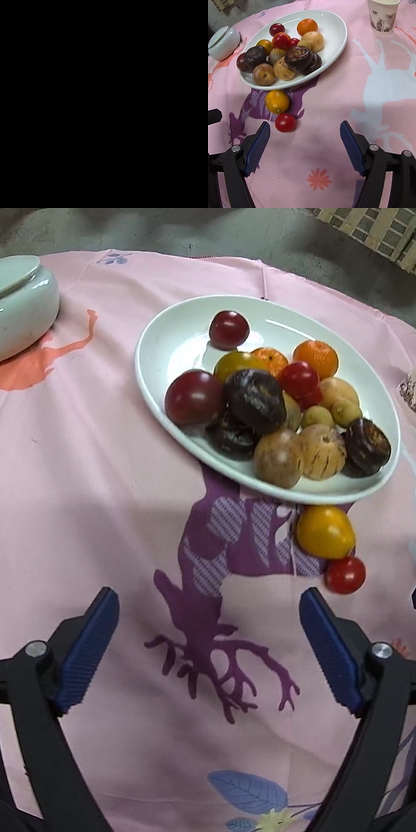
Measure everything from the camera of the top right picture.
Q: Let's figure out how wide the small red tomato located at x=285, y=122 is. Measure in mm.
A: 32 mm.
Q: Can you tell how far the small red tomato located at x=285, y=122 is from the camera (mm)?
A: 170 mm.
